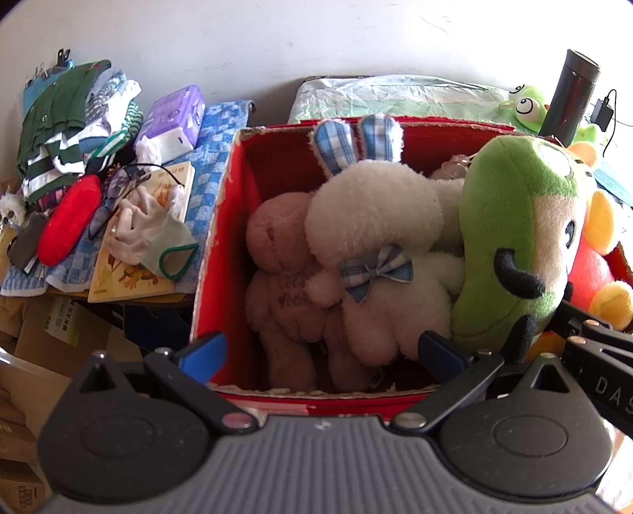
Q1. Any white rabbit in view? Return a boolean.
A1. true

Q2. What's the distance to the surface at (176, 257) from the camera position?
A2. Estimated at 29.1 cm.

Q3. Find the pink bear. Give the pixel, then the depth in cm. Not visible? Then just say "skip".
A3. (276, 269), 19.3 cm

